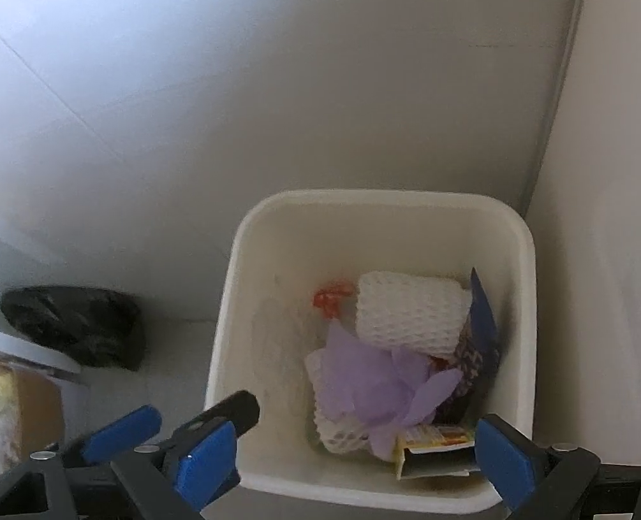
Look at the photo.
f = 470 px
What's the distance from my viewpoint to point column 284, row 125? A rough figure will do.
Looks like 33 cm.
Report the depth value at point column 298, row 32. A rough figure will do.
25 cm from the camera.
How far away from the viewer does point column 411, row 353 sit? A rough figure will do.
Somewhere near 42 cm.
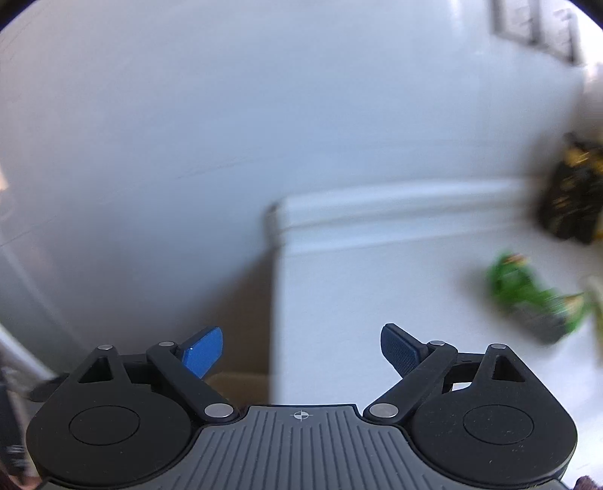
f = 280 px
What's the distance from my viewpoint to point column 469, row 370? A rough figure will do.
Looks like 7 cm.
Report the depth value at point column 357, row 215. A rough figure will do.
29 cm from the camera.
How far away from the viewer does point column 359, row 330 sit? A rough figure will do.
Somewhere near 25 cm.
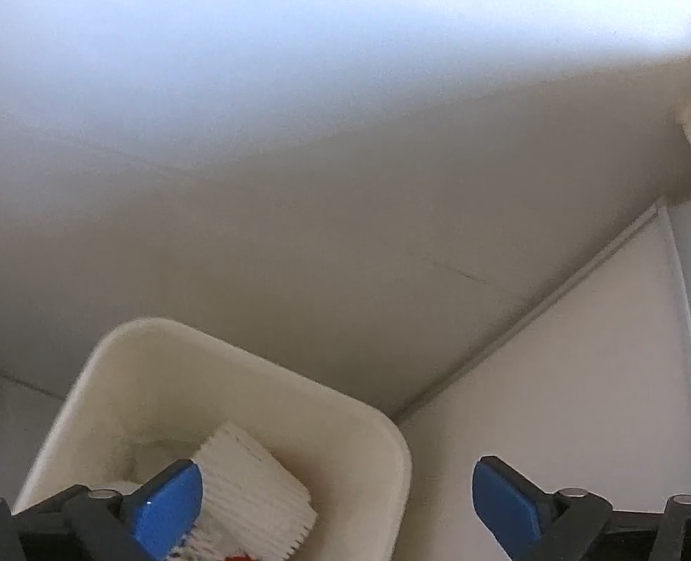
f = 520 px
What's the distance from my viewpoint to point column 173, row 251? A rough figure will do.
Looks like 35 cm.
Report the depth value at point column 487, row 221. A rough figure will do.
29 cm from the camera.
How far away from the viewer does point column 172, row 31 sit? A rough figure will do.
Somewhere near 23 cm.
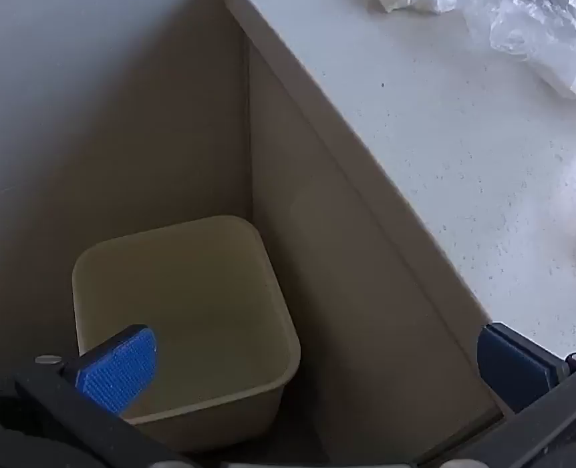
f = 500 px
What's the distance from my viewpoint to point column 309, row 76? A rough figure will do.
Looks like 30 cm.
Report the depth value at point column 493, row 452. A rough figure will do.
6 cm from the camera.
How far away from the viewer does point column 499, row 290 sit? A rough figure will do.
Somewhere near 21 cm.
